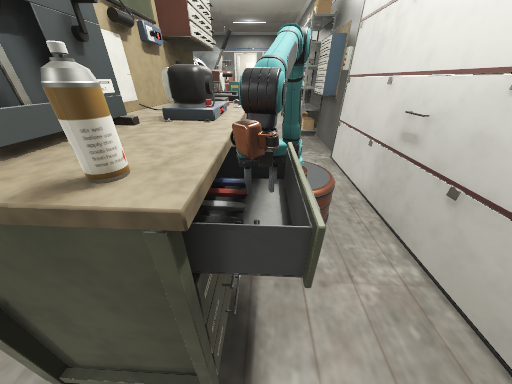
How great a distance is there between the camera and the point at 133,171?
1.210 ft

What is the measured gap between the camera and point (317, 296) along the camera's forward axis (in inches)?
41.91

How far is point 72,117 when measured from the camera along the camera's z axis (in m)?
0.271

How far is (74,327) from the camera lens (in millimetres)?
542

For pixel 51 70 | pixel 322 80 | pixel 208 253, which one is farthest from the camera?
pixel 322 80

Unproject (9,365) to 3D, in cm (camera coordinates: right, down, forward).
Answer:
(-102.4, 72.0, 79.9)

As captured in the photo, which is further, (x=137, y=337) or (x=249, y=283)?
(x=249, y=283)

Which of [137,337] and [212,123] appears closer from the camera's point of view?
[137,337]

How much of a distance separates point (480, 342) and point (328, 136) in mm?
2994

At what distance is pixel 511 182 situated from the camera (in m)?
0.797

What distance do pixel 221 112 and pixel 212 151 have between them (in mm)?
524

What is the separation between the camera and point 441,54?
113.2 cm

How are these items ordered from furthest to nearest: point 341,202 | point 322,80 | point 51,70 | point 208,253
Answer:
point 322,80 > point 341,202 > point 208,253 > point 51,70

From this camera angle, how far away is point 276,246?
0.379 metres

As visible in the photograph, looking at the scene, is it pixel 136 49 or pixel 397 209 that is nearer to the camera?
pixel 136 49

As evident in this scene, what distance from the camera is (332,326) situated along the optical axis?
0.936 metres

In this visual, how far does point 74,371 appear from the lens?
0.664 meters

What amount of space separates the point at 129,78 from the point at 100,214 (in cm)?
102.5

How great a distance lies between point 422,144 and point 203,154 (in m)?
1.460

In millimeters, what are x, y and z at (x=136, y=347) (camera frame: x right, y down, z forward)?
(-367, 477, 591)

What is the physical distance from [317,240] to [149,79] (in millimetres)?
1341

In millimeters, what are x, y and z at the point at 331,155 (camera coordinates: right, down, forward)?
(1146, -554, 2921)

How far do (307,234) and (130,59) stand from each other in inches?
48.53
